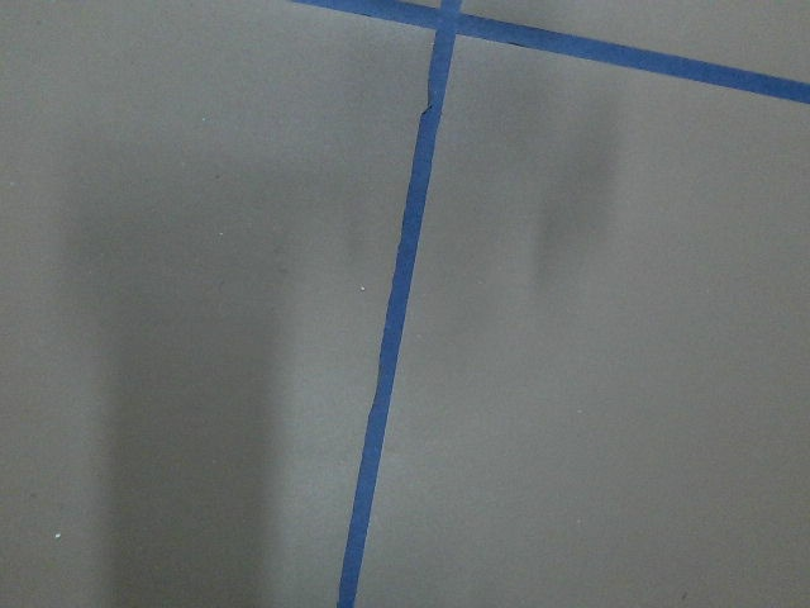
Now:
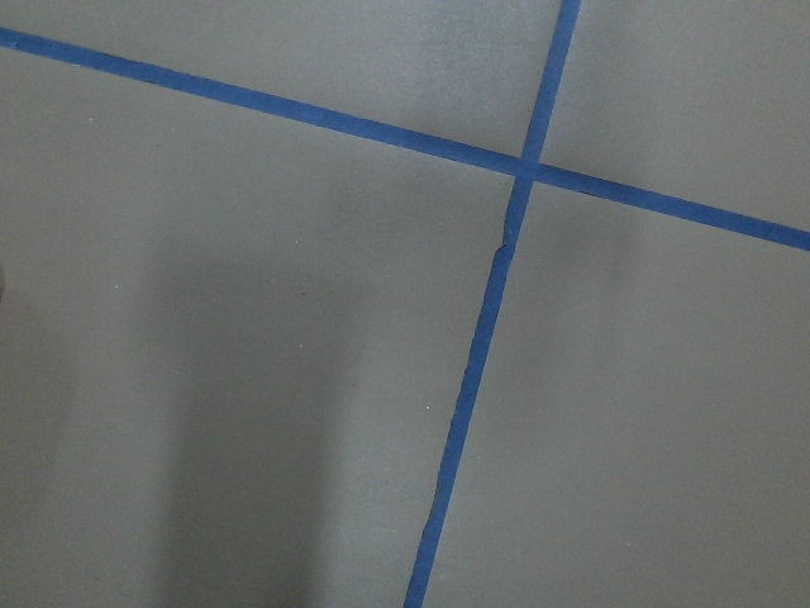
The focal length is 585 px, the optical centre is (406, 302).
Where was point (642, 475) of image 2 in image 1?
[588, 339]
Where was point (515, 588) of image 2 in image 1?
[467, 463]
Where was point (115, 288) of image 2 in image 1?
[14, 184]
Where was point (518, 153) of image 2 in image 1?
[437, 4]
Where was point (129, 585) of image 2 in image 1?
[70, 497]
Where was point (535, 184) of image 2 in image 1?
[458, 37]
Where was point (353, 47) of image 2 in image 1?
out of view
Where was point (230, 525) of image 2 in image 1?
[168, 426]
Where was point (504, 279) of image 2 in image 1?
[432, 144]
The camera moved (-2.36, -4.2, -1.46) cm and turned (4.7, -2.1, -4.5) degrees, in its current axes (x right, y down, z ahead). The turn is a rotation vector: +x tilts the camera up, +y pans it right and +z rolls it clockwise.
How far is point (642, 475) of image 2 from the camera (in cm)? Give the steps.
Match in image 1: (588, 339)
Lens distortion: small
Without the rotation = (588, 339) rotated by (-4.7, 2.1, 4.5) degrees = (608, 404)
Shift in y = 404 - 475 = -71 px
Pixels from centre = 404 - 302 = 102 px
Depth = (focal length * move down - pixels from centre * move ahead) / shift = (585 * (-4.2) - 102 * (-1.46)) / (-71) = (-2457 - (-148.92)) / (-71) = -2308.08 / (-71) = 32.5 cm
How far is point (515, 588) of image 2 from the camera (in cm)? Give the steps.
Match in image 1: (467, 463)
Lens distortion: small
Without the rotation = (467, 463) rotated by (-4.7, 2.1, 4.5) degrees = (476, 522)
Shift in y = 522 - 588 = -66 px
Pixels from centre = 522 - 302 = 220 px
Depth = (focal length * move down - pixels from centre * move ahead) / shift = (585 * (-4.2) - 220 * (-1.46)) / (-66) = (-2457 - (-321.2)) / (-66) = -2135.8 / (-66) = 32.4 cm
